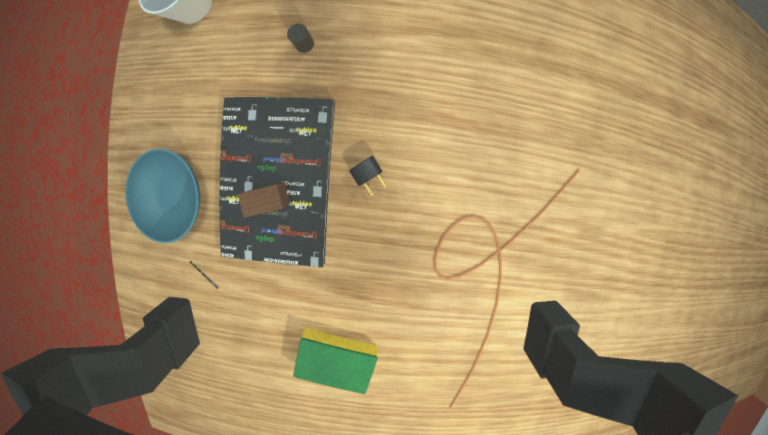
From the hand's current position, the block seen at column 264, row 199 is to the left.
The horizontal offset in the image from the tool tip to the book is 13.4 centimeters left.
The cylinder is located 35.8 centimeters from the end effector's fingertips.
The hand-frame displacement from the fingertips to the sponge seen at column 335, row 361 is 6.1 centimeters left, 23.4 centimeters down and 30.1 centimeters forward.
